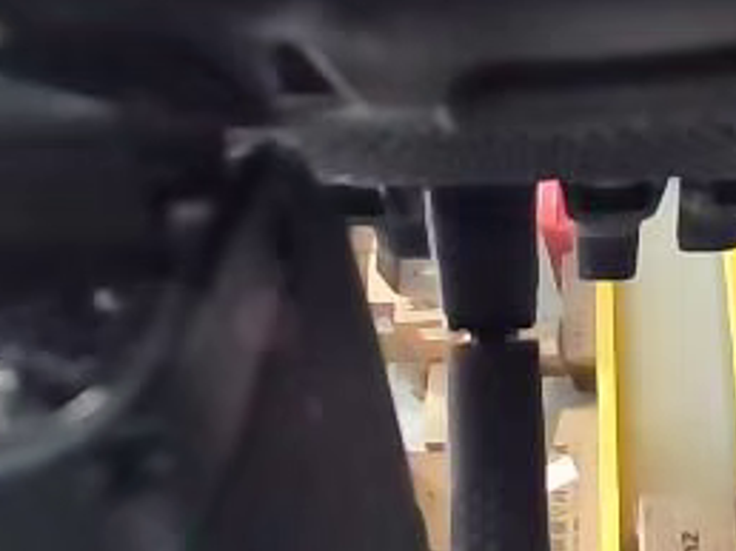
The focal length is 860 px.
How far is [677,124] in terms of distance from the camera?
0.064 m

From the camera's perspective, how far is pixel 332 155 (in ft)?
0.233

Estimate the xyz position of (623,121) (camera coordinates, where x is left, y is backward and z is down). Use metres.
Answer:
(-0.019, -0.064, -0.012)

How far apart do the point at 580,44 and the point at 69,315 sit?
35 mm

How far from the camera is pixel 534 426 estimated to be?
128 mm

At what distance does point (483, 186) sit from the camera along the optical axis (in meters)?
0.110

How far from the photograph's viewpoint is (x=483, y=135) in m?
0.068

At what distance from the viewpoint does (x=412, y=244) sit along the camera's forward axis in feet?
0.434

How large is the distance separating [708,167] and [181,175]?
0.145 feet

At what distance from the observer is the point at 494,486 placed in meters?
0.120

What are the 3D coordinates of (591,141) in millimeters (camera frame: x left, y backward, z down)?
(-18, -68, -11)

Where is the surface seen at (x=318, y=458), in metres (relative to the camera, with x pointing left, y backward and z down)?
(0.004, -0.063, 0.013)

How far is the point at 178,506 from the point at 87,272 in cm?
1.5

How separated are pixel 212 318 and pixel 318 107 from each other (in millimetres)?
17

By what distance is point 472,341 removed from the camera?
13.8 cm

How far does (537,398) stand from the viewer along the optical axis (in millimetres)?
129

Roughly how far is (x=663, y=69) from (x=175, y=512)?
0.042 meters

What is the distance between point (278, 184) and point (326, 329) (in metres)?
0.011
